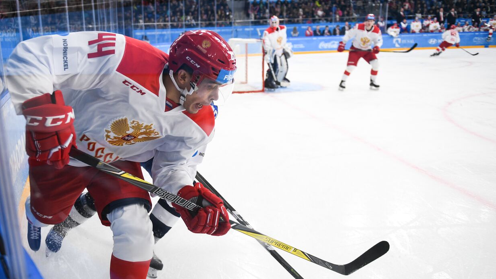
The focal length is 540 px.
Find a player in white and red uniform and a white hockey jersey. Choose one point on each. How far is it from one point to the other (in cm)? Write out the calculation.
Player in white and red uniform: at (119, 138), depth ≈ 231.0 cm
White hockey jersey: at (115, 101), depth ≈ 216.9 cm
Offset across the image ≈ 13.5 cm
Depth offset = 231.0 - 216.9 = 14.1 cm
Total distance = sqrt(offset across the image^2 + depth offset^2) = sqrt(13.5^2 + 14.1^2) = 19.5 cm
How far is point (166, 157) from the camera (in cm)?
259.5
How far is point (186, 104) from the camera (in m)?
2.251
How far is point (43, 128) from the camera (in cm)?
168.9
